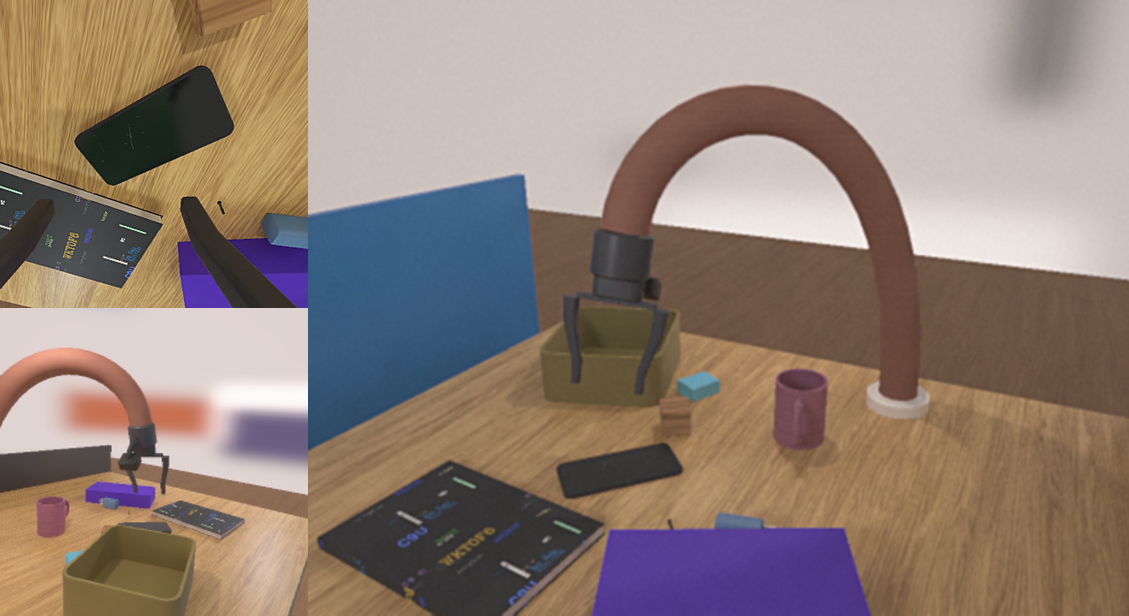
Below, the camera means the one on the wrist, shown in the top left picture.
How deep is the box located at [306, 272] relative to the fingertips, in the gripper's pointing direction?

Estimated 71 mm.

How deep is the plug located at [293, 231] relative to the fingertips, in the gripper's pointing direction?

Estimated 83 mm.

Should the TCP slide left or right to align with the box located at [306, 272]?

Right, no doubt.

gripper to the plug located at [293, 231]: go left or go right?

Right, as far as I can tell.

